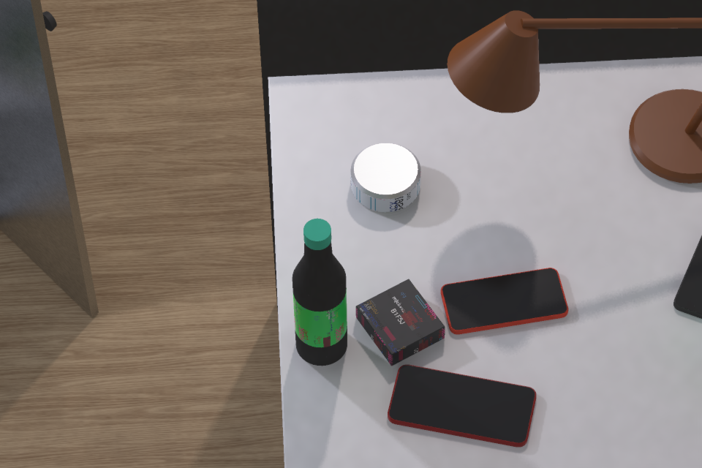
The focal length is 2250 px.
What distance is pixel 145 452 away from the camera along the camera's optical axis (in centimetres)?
334.7

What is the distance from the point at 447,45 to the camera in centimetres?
297.8

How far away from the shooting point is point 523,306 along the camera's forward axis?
8.625 feet

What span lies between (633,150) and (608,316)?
0.24 meters

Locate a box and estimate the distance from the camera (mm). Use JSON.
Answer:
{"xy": [400, 322], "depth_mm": 2597}

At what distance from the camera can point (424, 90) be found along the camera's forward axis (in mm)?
2825

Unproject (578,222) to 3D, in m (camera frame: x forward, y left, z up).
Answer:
(2.706, -0.273, 0.014)

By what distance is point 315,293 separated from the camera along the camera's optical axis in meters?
2.48

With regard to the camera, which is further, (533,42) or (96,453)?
(96,453)

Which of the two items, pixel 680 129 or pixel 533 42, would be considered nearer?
pixel 533 42

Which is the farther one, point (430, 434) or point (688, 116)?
point (688, 116)

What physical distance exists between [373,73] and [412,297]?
0.36m

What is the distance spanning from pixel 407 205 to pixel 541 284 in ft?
0.64

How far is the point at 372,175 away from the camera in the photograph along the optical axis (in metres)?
2.71

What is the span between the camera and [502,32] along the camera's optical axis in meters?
2.54

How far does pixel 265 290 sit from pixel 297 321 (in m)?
0.97

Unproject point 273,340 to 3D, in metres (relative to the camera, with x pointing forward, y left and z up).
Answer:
(3.457, 0.120, -0.163)

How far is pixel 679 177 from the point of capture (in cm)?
272.6

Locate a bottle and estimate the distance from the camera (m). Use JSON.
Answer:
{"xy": [319, 298], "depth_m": 2.480}
